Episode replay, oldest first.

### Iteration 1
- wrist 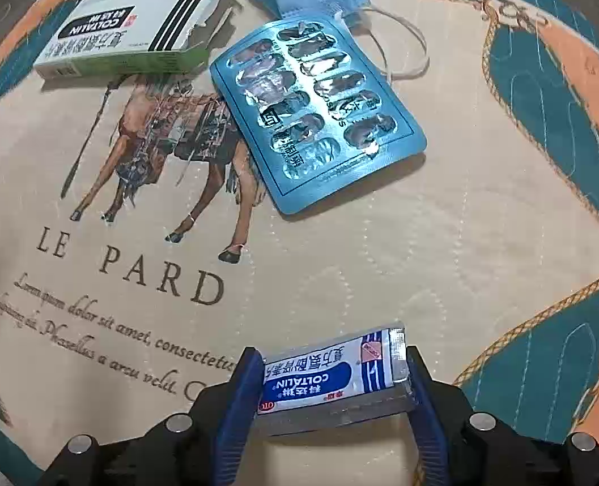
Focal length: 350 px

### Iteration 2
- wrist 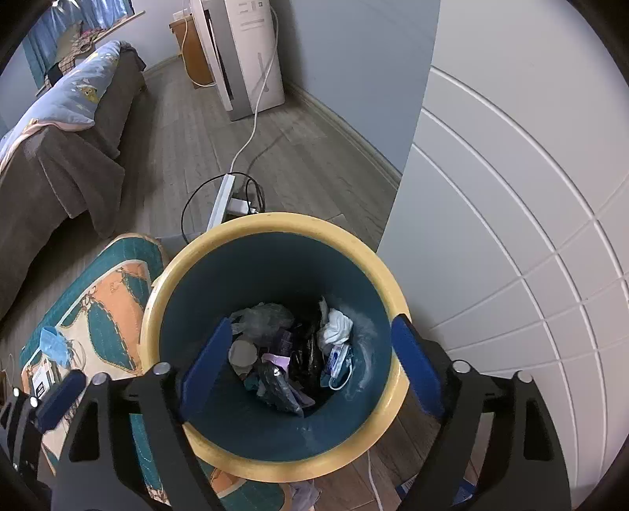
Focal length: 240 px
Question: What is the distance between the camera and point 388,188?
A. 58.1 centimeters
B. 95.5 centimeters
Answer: A

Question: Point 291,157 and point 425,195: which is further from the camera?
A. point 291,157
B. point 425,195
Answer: A

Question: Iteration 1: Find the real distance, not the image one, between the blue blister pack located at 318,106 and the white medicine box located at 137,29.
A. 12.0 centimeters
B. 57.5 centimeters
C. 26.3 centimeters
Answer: A

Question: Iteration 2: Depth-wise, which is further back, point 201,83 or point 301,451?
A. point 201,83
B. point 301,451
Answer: A

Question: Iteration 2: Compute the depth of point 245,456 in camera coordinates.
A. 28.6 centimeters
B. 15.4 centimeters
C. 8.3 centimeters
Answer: B

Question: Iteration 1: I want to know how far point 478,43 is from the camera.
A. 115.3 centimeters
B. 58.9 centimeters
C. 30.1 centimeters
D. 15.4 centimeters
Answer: D

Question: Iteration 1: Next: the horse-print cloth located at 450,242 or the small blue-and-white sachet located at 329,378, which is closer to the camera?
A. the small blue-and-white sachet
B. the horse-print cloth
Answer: A

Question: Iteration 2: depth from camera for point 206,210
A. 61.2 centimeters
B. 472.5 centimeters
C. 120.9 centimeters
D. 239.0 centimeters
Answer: A

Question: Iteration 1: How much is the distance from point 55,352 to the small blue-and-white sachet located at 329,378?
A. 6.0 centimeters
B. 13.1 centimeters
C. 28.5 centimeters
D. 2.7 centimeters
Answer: B

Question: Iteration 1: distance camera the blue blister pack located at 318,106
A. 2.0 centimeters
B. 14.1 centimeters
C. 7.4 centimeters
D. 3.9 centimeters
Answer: B

